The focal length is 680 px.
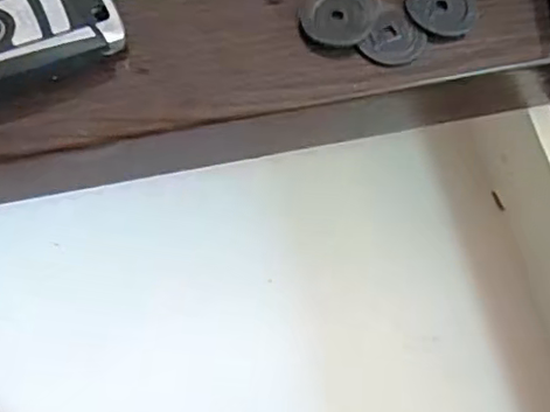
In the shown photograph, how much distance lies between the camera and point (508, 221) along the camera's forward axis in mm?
403

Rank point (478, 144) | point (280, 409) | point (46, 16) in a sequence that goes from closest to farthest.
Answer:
point (46, 16), point (280, 409), point (478, 144)

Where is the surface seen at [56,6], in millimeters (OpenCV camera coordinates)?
(-76, -70, 230)

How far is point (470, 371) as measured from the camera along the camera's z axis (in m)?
0.37

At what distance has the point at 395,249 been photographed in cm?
38.8

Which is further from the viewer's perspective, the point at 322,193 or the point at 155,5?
the point at 322,193

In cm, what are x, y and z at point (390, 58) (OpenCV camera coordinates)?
(4.1, -5.3, 24.7)

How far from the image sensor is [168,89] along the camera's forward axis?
240 millimetres

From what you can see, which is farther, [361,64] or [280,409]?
[280,409]

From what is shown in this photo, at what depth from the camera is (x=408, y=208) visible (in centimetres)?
39.7

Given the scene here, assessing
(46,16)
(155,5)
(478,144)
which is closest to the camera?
(46,16)

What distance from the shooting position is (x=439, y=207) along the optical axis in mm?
402

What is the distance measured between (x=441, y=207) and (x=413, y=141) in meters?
0.04

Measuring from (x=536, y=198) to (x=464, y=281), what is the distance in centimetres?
5.8

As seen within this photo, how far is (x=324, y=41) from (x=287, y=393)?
0.20m

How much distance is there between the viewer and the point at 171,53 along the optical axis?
0.24 metres

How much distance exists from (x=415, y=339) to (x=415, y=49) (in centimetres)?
17.9

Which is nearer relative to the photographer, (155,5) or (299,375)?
(155,5)

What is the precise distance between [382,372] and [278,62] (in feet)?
0.64

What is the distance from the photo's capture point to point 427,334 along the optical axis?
14.69 inches

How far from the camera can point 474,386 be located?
0.37 metres

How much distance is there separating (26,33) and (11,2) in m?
0.01

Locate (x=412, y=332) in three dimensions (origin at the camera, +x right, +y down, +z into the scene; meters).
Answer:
(0.072, 0.067, 0.374)
